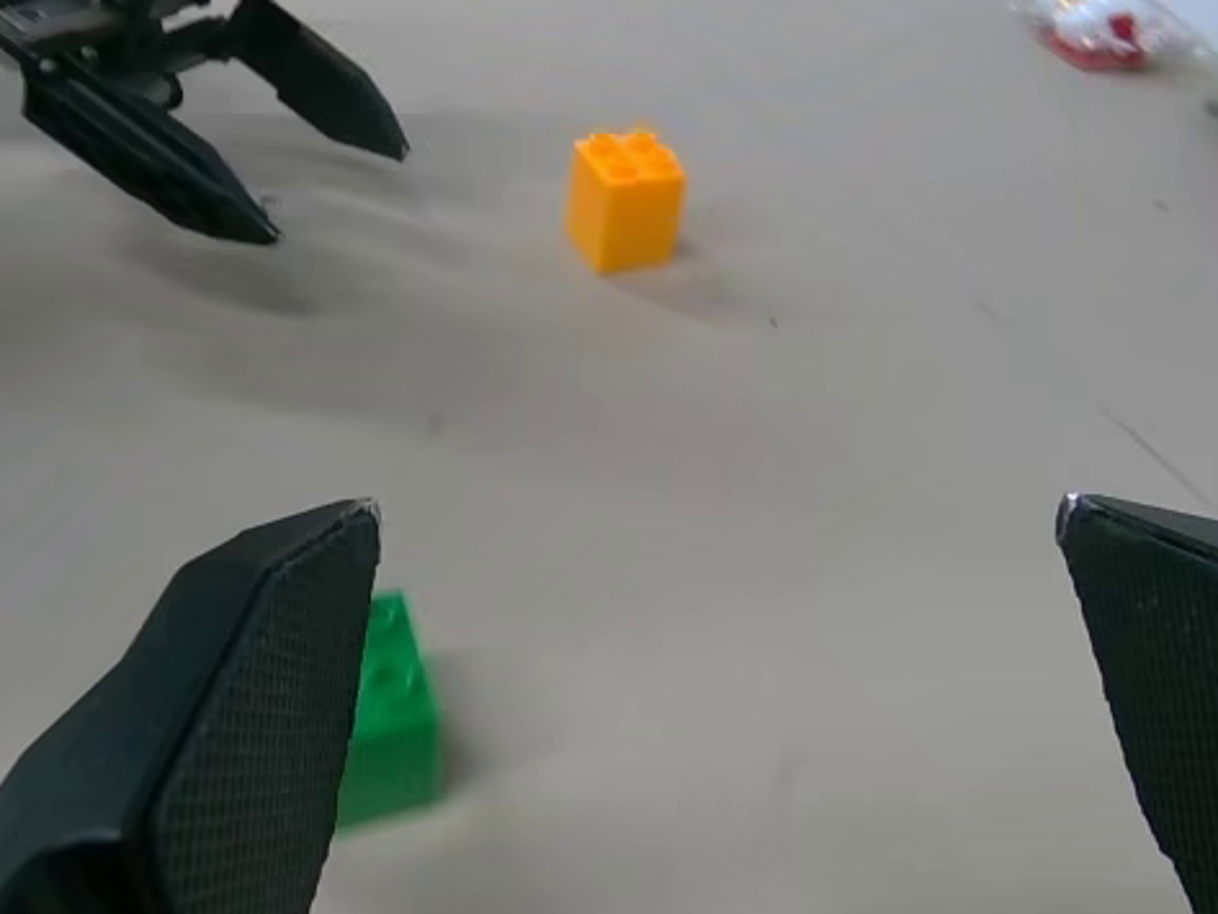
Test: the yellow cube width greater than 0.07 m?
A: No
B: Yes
A
